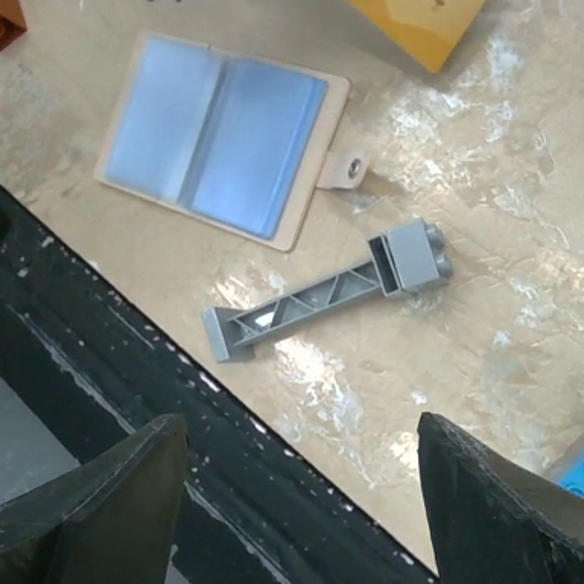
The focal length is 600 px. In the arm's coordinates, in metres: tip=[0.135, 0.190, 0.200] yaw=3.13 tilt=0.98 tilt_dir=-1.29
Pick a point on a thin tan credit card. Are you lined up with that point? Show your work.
Thin tan credit card: at (425, 15)
Spot straight below the gripper: (441, 402)
Error right in the image ≈ 0.004 m
Error up in the image ≈ 0.187 m
Image right, in the arm's axes = (cos(yaw), sin(yaw)) = (cos(3.13), sin(3.13)) = (-1.000, 0.012)
Image up, in the arm's axes = (-sin(yaw), cos(yaw)) = (-0.012, -1.000)
Move = error right * image right + error up * image up = 0.004 * (-1.000, 0.012) + 0.187 * (-0.012, -1.000) = (-0.006, -0.187) m
Target = tip + move = (0.135, 0.190) + (-0.006, -0.187) = (0.129, 0.003) m
Distance to move = sqrt((-0.006)^2 + (-0.187)^2) = 0.187 m
Lined up (within 0.02 m)? 0.187 >= 0.02, so no
